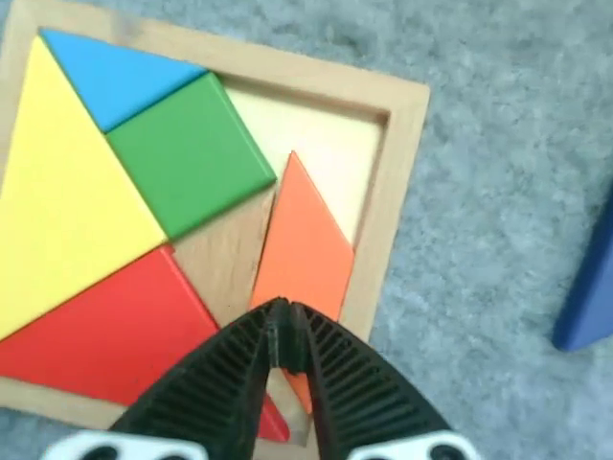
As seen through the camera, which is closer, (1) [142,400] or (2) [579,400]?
(1) [142,400]

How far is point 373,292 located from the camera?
0.403 feet

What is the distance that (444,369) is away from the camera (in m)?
0.132

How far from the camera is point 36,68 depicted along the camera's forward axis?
0.119 m

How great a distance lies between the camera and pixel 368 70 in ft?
0.421

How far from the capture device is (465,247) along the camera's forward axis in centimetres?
13.1

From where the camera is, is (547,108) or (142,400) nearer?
(142,400)

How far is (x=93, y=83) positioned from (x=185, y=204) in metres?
0.041

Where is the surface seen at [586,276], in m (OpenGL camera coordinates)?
(0.078, -0.013, -0.126)

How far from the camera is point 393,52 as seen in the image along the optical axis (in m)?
0.128

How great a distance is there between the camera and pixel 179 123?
4.70 inches

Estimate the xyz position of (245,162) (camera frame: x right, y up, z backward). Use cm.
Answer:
(-2.0, 1.9, -12.0)

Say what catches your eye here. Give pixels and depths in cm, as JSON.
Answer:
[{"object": "orange parallelogram", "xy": [305, 241], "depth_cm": 12.1}]

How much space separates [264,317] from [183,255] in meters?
0.031

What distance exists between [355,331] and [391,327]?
0.57 inches

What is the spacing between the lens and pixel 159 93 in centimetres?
11.9

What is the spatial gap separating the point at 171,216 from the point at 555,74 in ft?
0.391

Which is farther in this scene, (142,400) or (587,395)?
(587,395)
